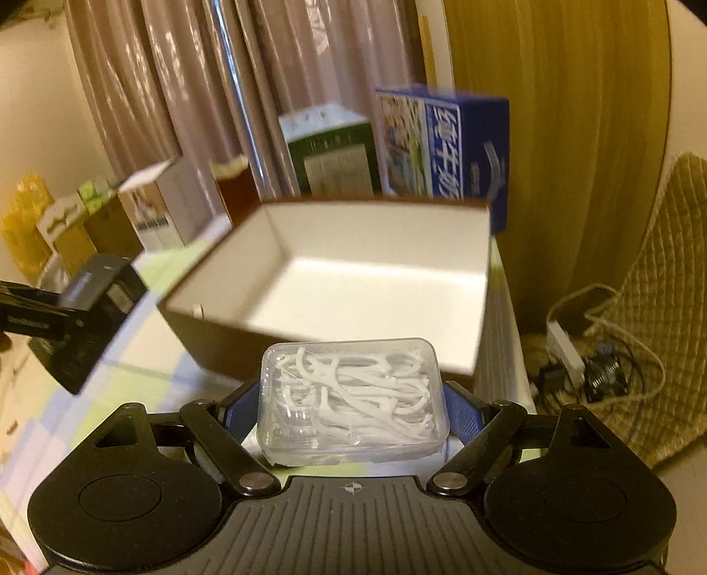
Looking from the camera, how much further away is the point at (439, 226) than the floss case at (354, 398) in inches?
approximately 11 in
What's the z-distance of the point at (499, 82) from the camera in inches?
approximately 17 in
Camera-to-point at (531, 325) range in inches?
approximately 31 in
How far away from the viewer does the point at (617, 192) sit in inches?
approximately 20 in
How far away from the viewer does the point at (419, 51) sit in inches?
approximately 40 in
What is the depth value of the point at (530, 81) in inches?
approximately 17 in
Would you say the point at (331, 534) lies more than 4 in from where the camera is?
no
